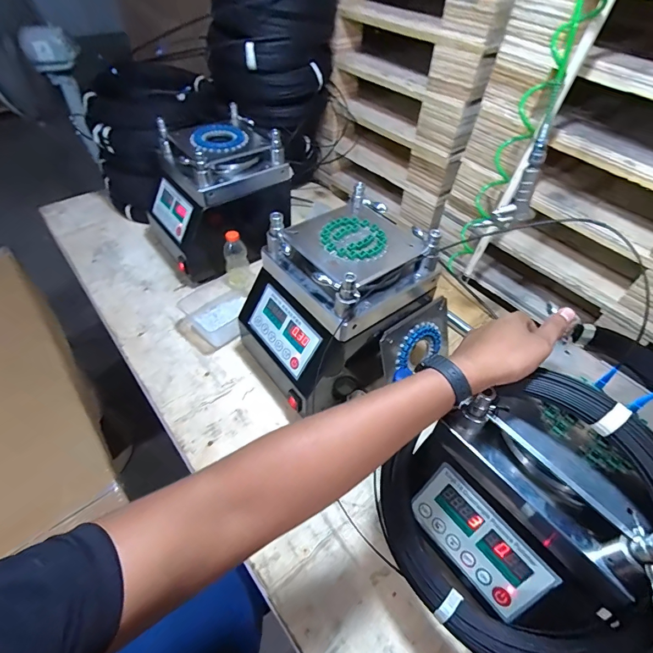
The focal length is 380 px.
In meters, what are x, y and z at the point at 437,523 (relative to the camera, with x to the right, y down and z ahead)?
(0.137, 0.241, 0.463)

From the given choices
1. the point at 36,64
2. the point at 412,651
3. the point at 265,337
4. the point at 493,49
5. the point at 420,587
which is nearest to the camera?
the point at 420,587

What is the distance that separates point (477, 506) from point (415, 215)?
2.938ft

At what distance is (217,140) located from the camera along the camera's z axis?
840 millimetres

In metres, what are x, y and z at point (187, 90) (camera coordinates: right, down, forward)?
(-0.389, -0.662, 1.059)

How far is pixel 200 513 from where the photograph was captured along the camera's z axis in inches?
10.51

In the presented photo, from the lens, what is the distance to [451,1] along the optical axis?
2.661 ft

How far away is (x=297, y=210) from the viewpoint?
3.348ft

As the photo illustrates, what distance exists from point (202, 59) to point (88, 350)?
1.228 meters

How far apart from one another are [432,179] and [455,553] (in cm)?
92.4

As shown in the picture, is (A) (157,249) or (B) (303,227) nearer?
(B) (303,227)

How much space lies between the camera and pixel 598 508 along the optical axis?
0.344m

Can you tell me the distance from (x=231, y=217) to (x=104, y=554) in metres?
0.751

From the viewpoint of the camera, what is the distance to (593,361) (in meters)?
0.460

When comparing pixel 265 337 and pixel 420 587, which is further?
pixel 265 337

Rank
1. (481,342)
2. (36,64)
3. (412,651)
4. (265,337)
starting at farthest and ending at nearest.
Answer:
(36,64)
(265,337)
(412,651)
(481,342)

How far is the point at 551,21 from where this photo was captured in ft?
2.248

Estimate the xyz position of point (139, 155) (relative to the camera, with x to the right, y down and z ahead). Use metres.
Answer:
(-0.490, -0.447, 0.989)

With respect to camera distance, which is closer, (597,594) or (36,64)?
(597,594)

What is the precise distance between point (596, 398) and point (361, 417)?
0.229 metres

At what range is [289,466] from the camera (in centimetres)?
30.1

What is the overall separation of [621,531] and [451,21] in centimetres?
98.0

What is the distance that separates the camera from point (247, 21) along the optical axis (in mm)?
930
